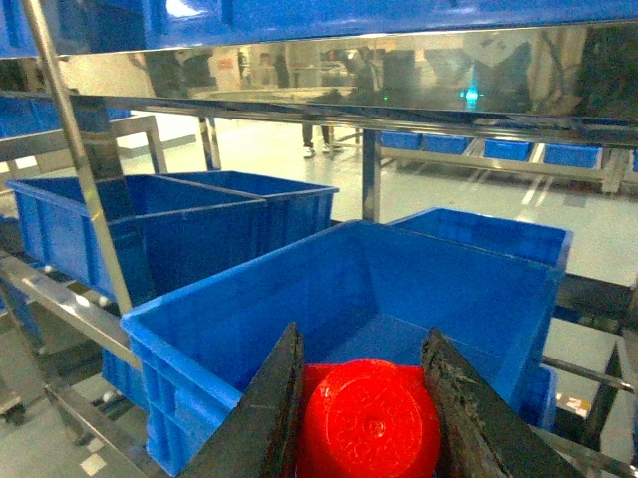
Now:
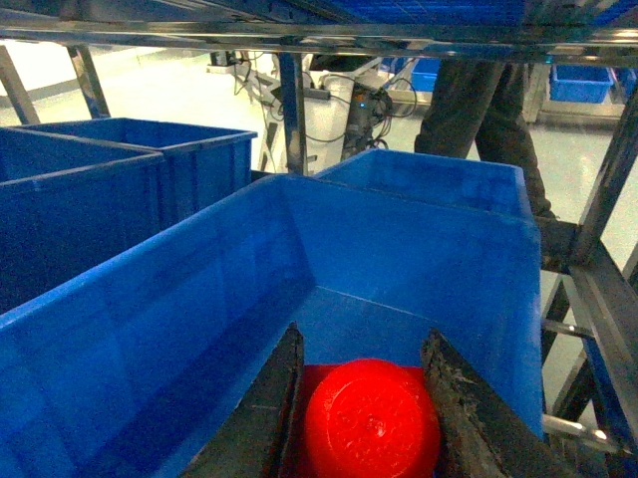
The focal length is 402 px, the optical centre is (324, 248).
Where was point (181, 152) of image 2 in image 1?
[278, 201]
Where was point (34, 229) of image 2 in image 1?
[176, 247]
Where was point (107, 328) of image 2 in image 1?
[234, 309]
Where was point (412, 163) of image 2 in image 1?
[472, 221]
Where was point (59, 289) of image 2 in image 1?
[213, 277]
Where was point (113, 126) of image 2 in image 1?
[225, 177]
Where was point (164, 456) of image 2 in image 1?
hidden
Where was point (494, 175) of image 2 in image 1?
[548, 236]
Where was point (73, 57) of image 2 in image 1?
[201, 123]
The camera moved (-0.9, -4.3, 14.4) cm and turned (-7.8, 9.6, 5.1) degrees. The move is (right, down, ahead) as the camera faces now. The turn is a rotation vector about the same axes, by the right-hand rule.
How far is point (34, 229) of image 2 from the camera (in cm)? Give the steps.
Match in image 1: (176, 247)
Lens distortion: small
Corrected for the turn = (176, 247) rotated by (7.8, -9.6, -5.1) degrees = (90, 207)
Shift in x = 90 − 34 = 56 px
Pixels from centre = 90 − 324 = -234 px
Depth = (focal length × move right − pixels from centre × move ahead) ÷ shift = (402 × (-0.9) − (-234) × 14.4) ÷ 56 = (-361.8 − (-3369.6)) ÷ 56 = 3007.8 ÷ 56 = 53.7 cm
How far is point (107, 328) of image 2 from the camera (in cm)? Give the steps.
Match in image 1: (234, 309)
Lens distortion: small
Corrected for the turn = (234, 309) rotated by (7.8, -9.6, -5.1) degrees = (165, 267)
Shift in y = 267 − 328 = -61 px
Pixels from centre = 267 − 248 = 19 px
Depth = (focal length × move down − pixels from centre × move ahead) ÷ shift = (402 × (-4.3) − 19 × 14.4) ÷ (-61) = (-1728.6 − 273.6) ÷ (-61) = -2002.2 ÷ (-61) = 32.8 cm
